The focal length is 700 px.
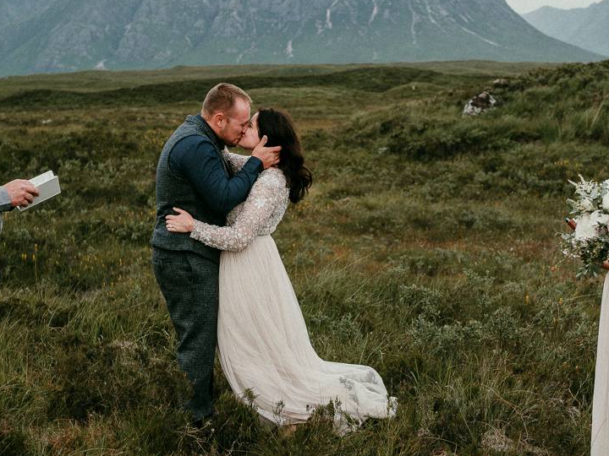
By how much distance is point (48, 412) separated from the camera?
5269 mm

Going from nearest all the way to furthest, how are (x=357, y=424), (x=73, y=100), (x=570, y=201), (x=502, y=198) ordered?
(x=570, y=201)
(x=357, y=424)
(x=502, y=198)
(x=73, y=100)

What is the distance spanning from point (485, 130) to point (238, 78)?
59946 mm

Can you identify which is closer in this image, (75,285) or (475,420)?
(475,420)

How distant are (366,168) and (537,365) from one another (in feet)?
43.1

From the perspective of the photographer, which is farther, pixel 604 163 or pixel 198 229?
pixel 604 163

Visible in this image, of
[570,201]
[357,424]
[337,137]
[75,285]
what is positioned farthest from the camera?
[337,137]

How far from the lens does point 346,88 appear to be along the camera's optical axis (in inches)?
2541

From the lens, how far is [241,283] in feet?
17.2

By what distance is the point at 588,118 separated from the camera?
20.2 meters

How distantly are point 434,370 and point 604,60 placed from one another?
24421mm

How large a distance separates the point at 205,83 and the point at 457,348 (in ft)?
219

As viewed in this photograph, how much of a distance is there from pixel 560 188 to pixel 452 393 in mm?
11417

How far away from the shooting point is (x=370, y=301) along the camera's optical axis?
787 centimetres

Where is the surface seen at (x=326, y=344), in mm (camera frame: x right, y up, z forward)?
(210, -1123, 6650)

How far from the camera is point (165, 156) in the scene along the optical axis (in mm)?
5073

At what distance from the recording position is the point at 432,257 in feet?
33.6

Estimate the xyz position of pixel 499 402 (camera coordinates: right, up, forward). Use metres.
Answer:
(1.53, -1.37, 5.35)

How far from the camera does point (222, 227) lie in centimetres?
512

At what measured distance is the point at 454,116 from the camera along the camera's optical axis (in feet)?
76.6

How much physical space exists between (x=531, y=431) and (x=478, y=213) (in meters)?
8.85

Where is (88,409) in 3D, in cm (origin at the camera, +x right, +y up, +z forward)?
(-168, -142, 539)
